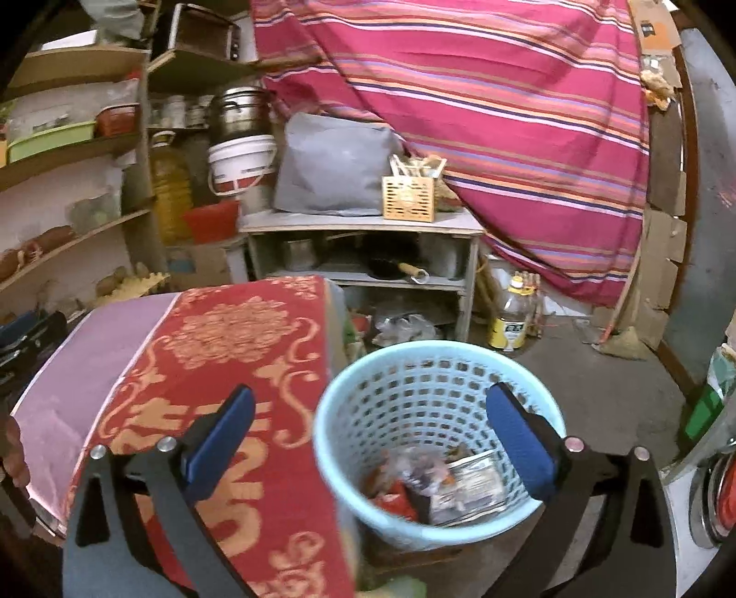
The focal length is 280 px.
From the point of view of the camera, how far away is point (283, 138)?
3.504ft

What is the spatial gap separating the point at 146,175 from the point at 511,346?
1.52m

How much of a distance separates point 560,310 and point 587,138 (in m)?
0.87

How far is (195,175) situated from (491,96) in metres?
1.30

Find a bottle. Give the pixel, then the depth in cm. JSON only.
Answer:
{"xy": [511, 317], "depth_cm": 99.3}

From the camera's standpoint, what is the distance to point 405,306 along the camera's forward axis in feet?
3.69

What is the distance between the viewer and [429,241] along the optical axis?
922 millimetres

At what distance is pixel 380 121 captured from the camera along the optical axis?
95.2 centimetres

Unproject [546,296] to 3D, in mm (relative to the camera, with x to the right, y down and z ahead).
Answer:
(888, -29, 1222)

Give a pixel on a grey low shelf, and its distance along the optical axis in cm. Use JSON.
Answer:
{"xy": [359, 226], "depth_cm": 78.4}

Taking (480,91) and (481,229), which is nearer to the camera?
(481,229)

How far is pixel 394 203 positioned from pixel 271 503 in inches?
30.18

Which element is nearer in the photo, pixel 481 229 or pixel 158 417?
pixel 158 417

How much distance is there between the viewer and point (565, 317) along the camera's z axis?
124.9 cm

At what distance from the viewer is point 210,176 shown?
1.00 meters

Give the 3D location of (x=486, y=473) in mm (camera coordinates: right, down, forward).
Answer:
(152, 221, 294)

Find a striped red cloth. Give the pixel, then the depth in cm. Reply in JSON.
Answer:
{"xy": [506, 115], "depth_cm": 83.2}

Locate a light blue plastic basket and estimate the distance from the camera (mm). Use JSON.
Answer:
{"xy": [368, 414], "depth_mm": 339}

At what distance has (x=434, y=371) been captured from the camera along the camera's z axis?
0.36 meters

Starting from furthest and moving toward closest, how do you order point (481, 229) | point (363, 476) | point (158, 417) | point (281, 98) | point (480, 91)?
point (281, 98), point (480, 91), point (481, 229), point (363, 476), point (158, 417)

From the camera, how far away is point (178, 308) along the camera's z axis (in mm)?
494
